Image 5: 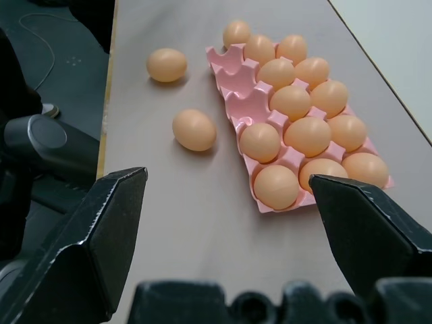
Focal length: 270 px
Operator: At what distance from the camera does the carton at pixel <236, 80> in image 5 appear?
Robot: approximately 0.324 meters
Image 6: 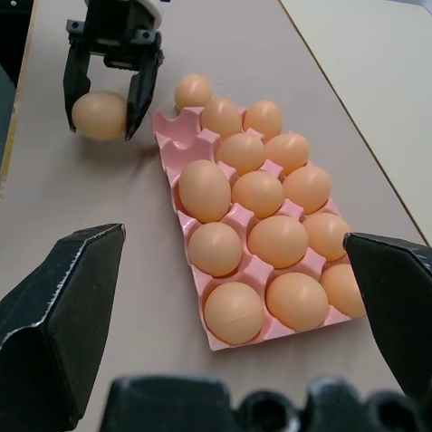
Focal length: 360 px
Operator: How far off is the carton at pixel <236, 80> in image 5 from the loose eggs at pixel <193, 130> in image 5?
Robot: approximately 0.106 meters
